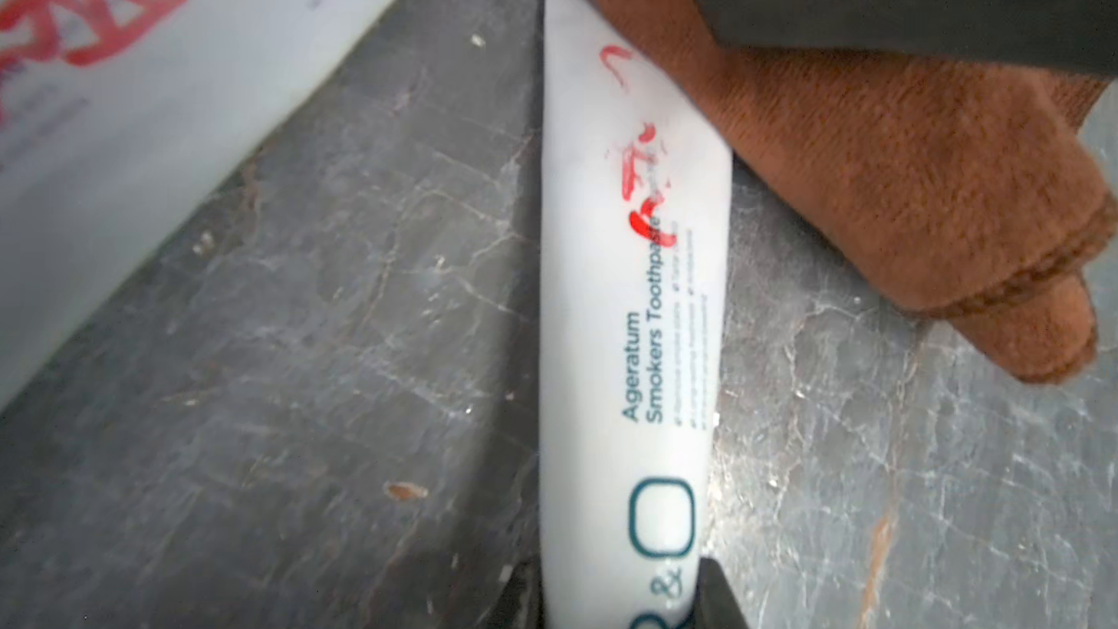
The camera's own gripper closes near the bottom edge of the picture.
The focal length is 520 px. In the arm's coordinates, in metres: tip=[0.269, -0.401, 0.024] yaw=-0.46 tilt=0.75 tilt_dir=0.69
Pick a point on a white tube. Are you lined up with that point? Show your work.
White tube: pixel (636, 159)
Going straight down, the gripper lands at: (613, 604)
Gap right in the image ≈ 0.005 m
Gap up in the image ≈ 0.082 m
Image right, in the arm's axes = (cos(yaw), sin(yaw)) = (cos(-0.46), sin(-0.46)) = (0.896, -0.444)
Image up, in the arm's axes = (-sin(yaw), cos(yaw)) = (0.444, 0.896)
Move = gap right · image right + gap up · image up = 0.005 · (0.896, -0.444) + 0.082 · (0.444, 0.896) = (0.041, 0.071) m
New position = tip + move = (0.269, -0.401) + (0.041, 0.071) = (0.310, -0.330) m
Distance to move = √(0.041² + 0.071²) = 0.082 m
Lined up (within 0.02 m)? 0.082 ≥ 0.02, so no
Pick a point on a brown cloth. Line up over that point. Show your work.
Brown cloth: pixel (928, 159)
Going straight down, the gripper lands at: (613, 604)
Gap right in the image ≈ 0.057 m
Gap up in the image ≈ 0.079 m
Image right, in the arm's axes = (cos(yaw), sin(yaw)) = (cos(-0.46), sin(-0.46)) = (0.896, -0.444)
Image up, in the arm's axes = (-sin(yaw), cos(yaw)) = (0.444, 0.896)
Move = gap right · image right + gap up · image up = 0.057 · (0.896, -0.444) + 0.079 · (0.444, 0.896) = (0.086, 0.045) m
New position = tip + move = (0.269, -0.401) + (0.086, 0.045) = (0.355, -0.356) m
Distance to move = √(0.086² + 0.045²) = 0.097 m
Already lined up (within 0.02 m)? 0.097 ≥ 0.02, so no
